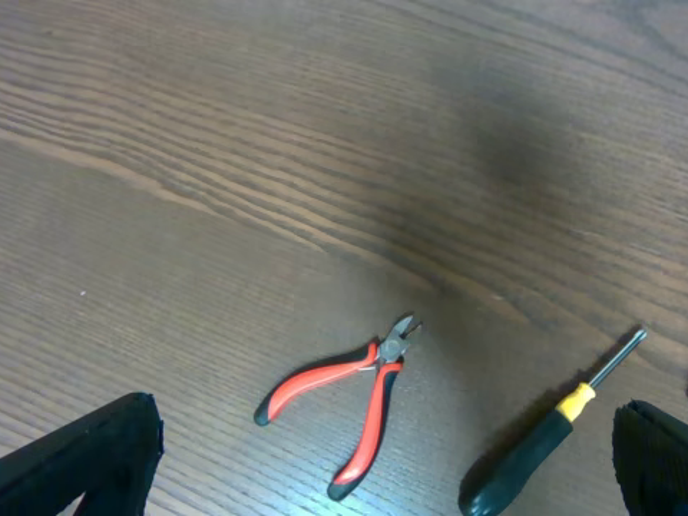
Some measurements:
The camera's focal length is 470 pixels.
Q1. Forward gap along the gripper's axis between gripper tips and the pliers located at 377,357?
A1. about 154 mm

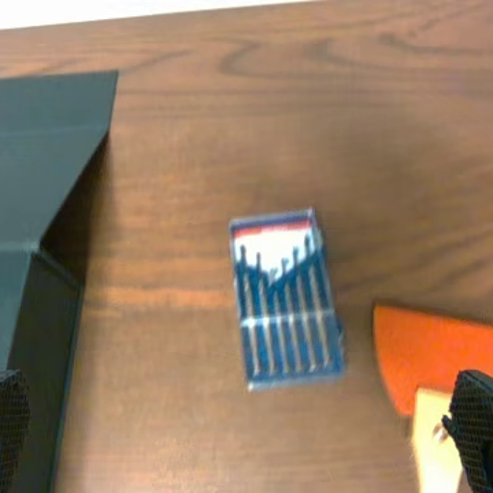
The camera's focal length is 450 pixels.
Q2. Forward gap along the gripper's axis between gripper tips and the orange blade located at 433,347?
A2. about 179 mm

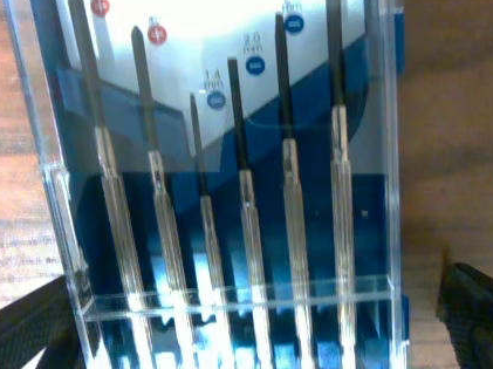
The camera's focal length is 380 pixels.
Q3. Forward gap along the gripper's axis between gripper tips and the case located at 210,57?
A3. about 5 mm

